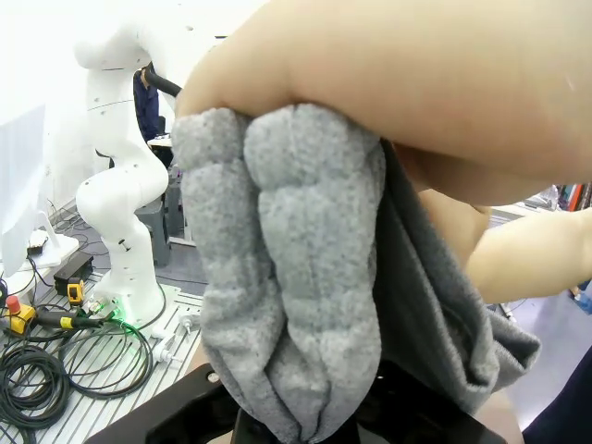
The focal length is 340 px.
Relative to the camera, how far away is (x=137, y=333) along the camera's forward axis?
69.0 cm

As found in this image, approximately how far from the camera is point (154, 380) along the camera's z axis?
2.008 ft

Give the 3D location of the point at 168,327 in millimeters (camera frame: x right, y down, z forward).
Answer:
(-306, 232, 746)

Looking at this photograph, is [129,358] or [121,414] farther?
[129,358]

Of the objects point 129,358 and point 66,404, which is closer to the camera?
point 66,404

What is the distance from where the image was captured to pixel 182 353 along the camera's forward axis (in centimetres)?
69.3

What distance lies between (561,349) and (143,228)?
8.409 feet

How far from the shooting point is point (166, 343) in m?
0.69

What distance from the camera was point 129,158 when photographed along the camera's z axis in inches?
27.11

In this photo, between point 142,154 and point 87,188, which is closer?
point 87,188

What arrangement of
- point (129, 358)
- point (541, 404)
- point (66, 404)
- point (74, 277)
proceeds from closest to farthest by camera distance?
1. point (66, 404)
2. point (129, 358)
3. point (74, 277)
4. point (541, 404)

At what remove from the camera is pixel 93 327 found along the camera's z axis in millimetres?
663

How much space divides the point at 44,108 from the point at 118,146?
559 millimetres

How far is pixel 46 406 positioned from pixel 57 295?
14.87 inches

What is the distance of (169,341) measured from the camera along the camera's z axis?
697 mm

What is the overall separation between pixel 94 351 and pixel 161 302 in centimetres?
22.1

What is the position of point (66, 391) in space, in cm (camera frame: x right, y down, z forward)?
(-47.1, 32.8, 51.5)

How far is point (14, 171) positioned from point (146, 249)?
0.43 metres

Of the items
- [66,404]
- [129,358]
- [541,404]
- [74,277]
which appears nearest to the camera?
[66,404]

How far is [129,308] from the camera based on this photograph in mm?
719

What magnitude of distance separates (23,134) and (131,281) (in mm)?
524

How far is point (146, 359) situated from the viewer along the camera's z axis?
2.102 ft

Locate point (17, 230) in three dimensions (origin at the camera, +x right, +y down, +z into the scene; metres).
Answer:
(-0.661, -0.002, 0.598)
